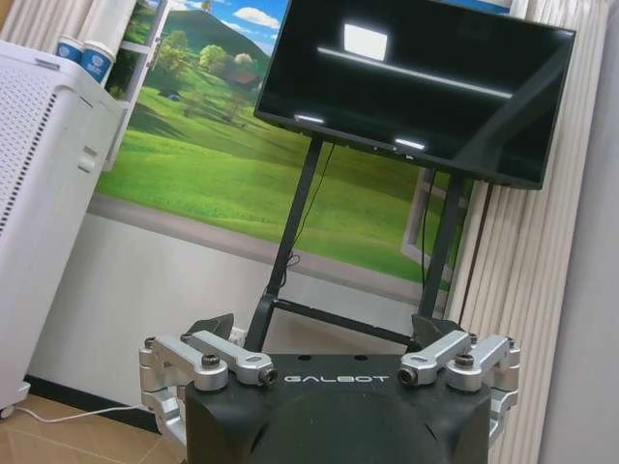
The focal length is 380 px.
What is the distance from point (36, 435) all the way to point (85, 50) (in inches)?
46.09

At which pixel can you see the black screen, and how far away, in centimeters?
[416, 87], 124.0 centimeters

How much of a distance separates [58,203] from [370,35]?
111.7 cm

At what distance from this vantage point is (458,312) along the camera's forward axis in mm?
1264

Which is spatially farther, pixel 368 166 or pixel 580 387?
pixel 368 166

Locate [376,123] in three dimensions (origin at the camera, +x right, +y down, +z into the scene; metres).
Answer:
(0.233, -0.367, 1.231)

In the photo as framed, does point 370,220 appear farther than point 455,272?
Yes

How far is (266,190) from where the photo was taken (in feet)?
4.789

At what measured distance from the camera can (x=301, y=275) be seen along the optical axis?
1421 mm

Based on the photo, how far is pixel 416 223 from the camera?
1.444m

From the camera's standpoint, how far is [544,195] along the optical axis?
1.315 meters

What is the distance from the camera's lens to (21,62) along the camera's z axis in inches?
39.34

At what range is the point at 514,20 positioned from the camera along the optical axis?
125.6cm

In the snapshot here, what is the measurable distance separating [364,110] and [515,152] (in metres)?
0.503

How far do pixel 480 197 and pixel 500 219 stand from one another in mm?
102

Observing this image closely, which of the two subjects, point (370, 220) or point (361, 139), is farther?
point (370, 220)

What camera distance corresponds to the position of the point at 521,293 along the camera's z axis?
1.266 meters

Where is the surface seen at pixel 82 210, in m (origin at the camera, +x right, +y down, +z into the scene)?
(-0.715, -0.082, 1.211)
